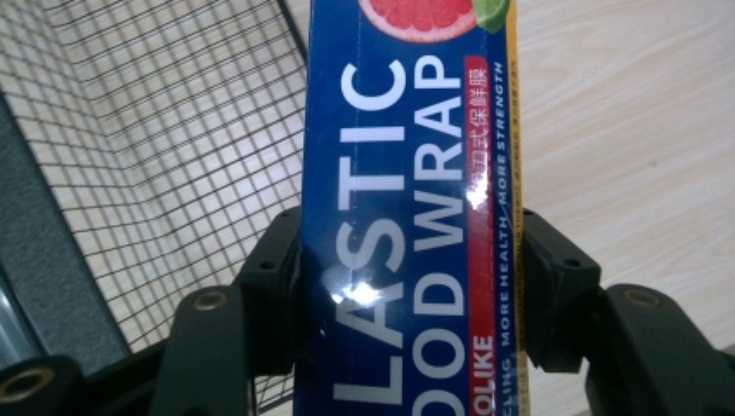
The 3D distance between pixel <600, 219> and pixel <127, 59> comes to 35.3 centimetres.
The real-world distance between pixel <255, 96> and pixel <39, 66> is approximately 12.9 centimetres.
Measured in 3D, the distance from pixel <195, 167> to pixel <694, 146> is 36.2 centimetres.
